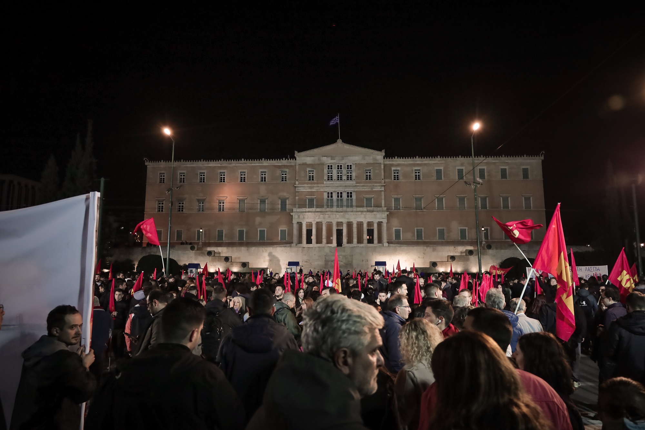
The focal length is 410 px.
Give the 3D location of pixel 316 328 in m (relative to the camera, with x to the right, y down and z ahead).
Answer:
(-0.02, 0.47, 1.69)

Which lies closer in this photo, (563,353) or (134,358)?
(134,358)

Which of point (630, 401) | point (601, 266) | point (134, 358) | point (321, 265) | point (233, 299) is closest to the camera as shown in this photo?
point (134, 358)

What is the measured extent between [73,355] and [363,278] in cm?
2507

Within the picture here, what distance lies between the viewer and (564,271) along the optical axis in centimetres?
556

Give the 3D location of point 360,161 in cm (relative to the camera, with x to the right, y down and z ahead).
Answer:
(452, -629, 4788)

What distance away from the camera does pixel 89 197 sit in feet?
12.2

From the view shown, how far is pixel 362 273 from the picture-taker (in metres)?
33.5

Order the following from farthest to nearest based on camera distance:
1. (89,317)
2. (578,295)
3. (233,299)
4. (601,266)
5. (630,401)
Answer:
1. (601,266)
2. (578,295)
3. (233,299)
4. (89,317)
5. (630,401)

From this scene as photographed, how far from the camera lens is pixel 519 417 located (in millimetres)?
1705

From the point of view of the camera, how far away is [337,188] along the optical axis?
4766 cm

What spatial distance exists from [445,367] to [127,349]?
254 inches

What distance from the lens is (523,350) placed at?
115 inches

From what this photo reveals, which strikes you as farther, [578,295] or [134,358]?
[578,295]

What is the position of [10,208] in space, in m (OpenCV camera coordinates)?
(-38.74, -0.84, 50.25)

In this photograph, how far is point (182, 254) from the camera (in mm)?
40094

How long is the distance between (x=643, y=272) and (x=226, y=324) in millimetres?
36385

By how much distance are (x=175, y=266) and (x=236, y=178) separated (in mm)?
18850

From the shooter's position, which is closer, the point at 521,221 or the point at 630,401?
the point at 630,401

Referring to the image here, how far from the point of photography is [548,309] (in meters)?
6.73

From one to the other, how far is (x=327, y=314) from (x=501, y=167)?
166ft

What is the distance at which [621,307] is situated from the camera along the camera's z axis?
6.51 meters

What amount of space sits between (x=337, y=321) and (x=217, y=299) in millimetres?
4691
